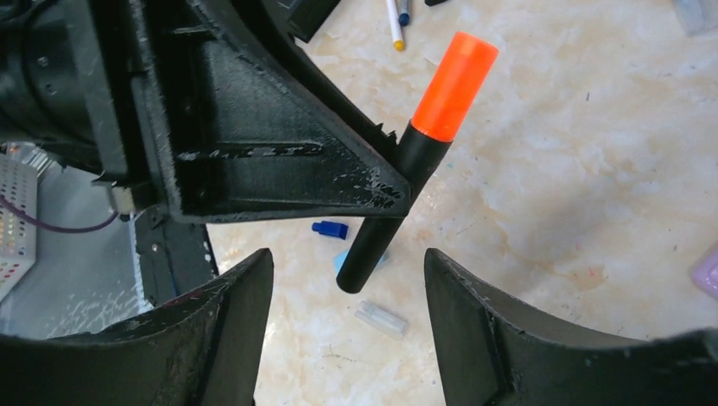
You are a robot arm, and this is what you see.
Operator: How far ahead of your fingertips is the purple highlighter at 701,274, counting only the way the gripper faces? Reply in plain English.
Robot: 1.4 centimetres in the pointing direction.
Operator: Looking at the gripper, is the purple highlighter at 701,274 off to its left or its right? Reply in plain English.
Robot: The purple highlighter at 701,274? right.
